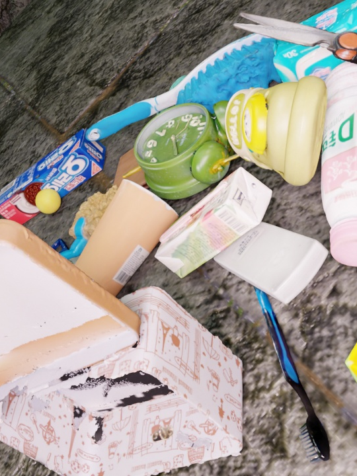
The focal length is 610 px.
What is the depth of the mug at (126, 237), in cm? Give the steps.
Edges: (154, 194), (90, 277)
True size across the line of sight ~ 12.1 cm
Size in the image = sqrt((154 - 90)**2 + (277 - 194)**2) = 105 px
Depth = focal length * true size / size in the image = 610 * 12.1 / 105 = 70.3 cm
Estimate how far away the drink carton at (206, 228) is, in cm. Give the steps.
Edges: (166, 267), (262, 182)
True size across the line of sight ~ 12.4 cm
Size in the image = sqrt((262 - 166)**2 + (267 - 182)**2) = 128 px
Depth = focal length * true size / size in the image = 610 * 12.4 / 128 = 59.1 cm
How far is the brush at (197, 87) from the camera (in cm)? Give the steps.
Edges: (87, 130), (272, 60)
True size across the line of sight ~ 26.4 cm
Size in the image = sqrt((272 - 87)**2 + (130 - 60)**2) = 198 px
Depth = focal length * true size / size in the image = 610 * 26.4 / 198 = 81.3 cm
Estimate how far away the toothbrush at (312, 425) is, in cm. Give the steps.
Edges: (266, 294), (319, 460)
True size across the line of sight ~ 13.6 cm
Size in the image = sqrt((319 - 266)**2 + (460 - 294)**2) = 174 px
Depth = focal length * true size / size in the image = 610 * 13.6 / 174 = 47.7 cm
